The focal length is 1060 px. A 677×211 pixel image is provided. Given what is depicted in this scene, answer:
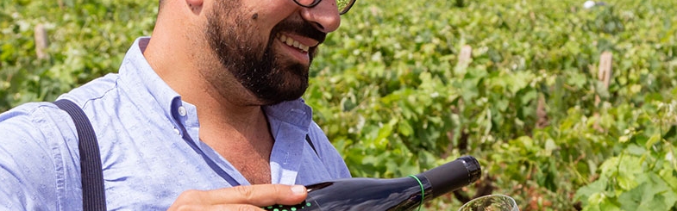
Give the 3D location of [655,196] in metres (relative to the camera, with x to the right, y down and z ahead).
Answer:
(0.85, 0.24, 2.79)

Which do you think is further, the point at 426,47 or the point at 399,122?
the point at 426,47

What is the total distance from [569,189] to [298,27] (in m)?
3.76

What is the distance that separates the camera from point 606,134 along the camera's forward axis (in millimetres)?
4180

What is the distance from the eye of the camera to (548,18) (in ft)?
37.2

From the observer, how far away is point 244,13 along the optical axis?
1402 mm

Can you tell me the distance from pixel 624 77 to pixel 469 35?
212 cm

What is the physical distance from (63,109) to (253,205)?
1.36 feet

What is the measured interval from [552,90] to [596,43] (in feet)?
9.88

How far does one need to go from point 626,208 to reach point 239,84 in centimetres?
164

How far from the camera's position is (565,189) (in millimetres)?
5181

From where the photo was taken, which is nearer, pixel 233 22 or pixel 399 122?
pixel 233 22

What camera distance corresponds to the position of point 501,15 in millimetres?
11080

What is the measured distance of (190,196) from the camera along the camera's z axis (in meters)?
0.99

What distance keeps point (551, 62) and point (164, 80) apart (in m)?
5.72

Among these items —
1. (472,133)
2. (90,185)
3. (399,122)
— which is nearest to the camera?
(90,185)

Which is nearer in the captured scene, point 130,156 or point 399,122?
point 130,156

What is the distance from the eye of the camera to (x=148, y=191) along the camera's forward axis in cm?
129

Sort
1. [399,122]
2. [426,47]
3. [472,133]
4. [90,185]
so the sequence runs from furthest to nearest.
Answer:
1. [426,47]
2. [472,133]
3. [399,122]
4. [90,185]

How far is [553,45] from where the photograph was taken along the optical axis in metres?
8.12

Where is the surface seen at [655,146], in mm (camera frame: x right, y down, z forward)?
(1030, 134, 3393)

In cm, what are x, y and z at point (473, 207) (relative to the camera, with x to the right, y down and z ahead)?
(18, 13, 139)

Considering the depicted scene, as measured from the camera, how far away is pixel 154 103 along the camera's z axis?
139 cm
